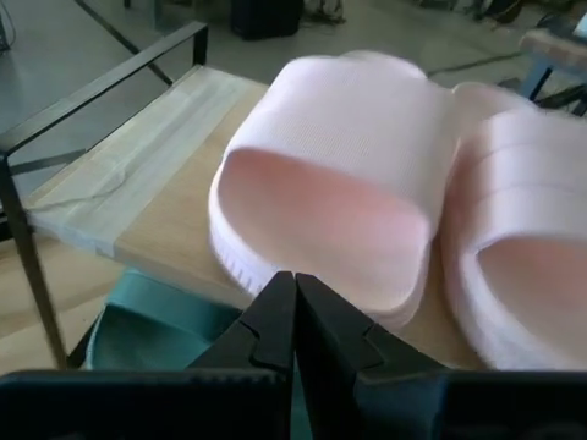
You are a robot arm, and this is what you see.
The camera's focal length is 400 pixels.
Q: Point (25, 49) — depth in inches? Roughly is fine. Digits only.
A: 110
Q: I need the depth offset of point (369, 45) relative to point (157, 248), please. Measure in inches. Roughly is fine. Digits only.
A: 150
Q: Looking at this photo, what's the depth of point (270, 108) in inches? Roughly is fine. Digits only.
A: 7
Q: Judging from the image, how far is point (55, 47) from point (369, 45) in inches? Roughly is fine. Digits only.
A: 111
